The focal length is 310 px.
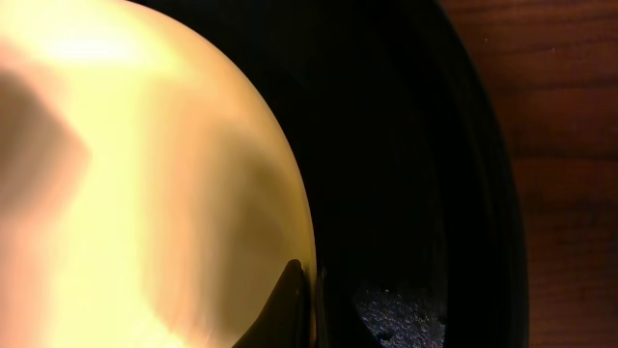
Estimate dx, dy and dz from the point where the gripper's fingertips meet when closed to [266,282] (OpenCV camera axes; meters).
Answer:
(-0.013, 0.002, 0.010)

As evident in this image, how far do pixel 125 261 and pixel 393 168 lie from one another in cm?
10.0

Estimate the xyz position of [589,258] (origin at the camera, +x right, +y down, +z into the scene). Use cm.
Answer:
(10.6, 3.2, 11.6)

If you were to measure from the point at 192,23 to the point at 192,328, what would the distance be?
0.377ft

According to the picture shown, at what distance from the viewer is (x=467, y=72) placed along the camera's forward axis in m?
0.10

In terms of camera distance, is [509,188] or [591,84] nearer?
[509,188]

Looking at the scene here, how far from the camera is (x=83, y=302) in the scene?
10.7 centimetres

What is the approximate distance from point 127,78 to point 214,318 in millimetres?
89

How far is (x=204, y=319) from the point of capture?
0.11 metres

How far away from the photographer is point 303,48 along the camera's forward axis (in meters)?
0.12

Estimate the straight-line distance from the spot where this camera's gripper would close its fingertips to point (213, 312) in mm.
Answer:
35

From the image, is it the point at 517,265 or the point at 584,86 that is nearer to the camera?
the point at 517,265

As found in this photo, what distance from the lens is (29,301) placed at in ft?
0.35

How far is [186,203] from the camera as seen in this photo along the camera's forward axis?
10.6 centimetres

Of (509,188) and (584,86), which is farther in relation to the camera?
(584,86)

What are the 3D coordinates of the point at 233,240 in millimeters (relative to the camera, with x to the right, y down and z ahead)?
(-25, 23, 106)

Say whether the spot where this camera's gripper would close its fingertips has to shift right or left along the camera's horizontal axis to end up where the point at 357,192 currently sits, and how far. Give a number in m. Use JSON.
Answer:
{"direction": "right", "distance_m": 0.019}

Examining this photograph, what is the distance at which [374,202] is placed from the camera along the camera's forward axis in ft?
0.38

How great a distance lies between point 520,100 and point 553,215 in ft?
0.15

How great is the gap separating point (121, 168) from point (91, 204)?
0.053 feet

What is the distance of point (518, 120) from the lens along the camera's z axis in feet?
0.40

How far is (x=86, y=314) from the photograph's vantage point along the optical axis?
0.11 metres

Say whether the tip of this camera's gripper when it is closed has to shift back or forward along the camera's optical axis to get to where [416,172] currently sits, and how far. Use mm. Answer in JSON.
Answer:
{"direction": "forward", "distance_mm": 20}

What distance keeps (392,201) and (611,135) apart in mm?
90

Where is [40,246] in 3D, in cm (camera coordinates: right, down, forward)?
(-9.2, 2.6, 10.8)
